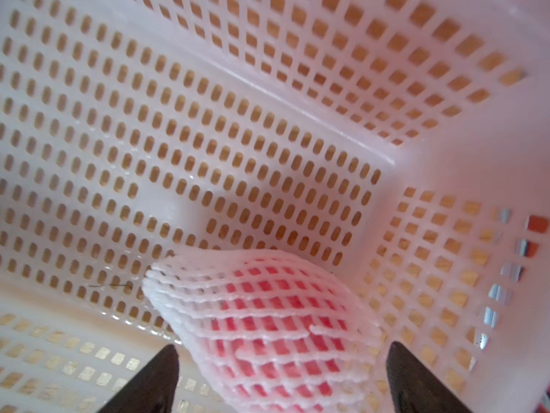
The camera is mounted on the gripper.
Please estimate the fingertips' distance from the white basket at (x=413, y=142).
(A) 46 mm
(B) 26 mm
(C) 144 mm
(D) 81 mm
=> C
